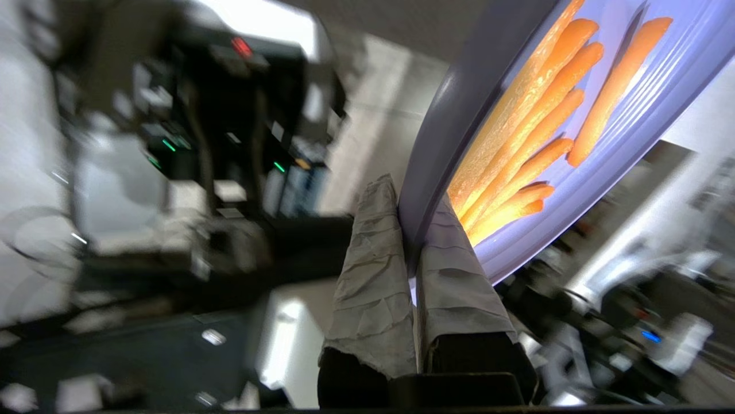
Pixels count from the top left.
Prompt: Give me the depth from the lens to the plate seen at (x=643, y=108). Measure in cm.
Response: Around 19.4 cm.

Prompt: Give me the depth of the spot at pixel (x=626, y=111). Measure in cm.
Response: Around 19.6 cm.

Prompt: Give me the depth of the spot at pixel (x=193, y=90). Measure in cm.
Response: Around 76.7 cm.

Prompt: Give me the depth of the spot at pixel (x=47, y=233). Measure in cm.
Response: Around 95.7 cm.

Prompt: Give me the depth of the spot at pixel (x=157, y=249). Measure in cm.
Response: Around 118.9 cm.

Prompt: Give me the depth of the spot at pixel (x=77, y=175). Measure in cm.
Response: Around 70.8 cm.

